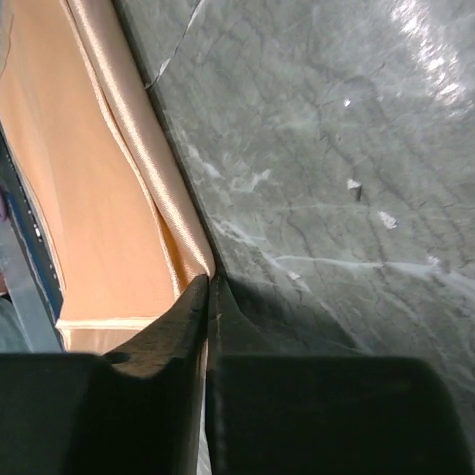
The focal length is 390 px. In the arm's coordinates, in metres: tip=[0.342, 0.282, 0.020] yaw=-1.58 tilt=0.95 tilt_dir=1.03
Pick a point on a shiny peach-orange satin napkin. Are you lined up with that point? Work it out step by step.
Shiny peach-orange satin napkin: at (90, 149)
Where the gripper would land if it went straight down: (219, 282)
Offset right in the image ~ -0.103 m
Offset up in the image ~ 0.034 m
Image right, in the arm's axes = (cos(yaw), sin(yaw)) = (cos(-1.58), sin(-1.58)) = (-0.009, -1.000)
Image up, in the arm's axes = (-sin(yaw), cos(yaw)) = (1.000, -0.009)
Move = offset right * image right + offset up * image up = -0.103 * (-0.009, -1.000) + 0.034 * (1.000, -0.009) = (0.035, 0.103) m
New position = tip + move = (0.342, 0.282) + (0.035, 0.103) = (0.377, 0.385) m
Distance to move = sqrt(0.035**2 + 0.103**2) = 0.109 m
Lined up (within 0.02 m)? 0.109 >= 0.02, so no
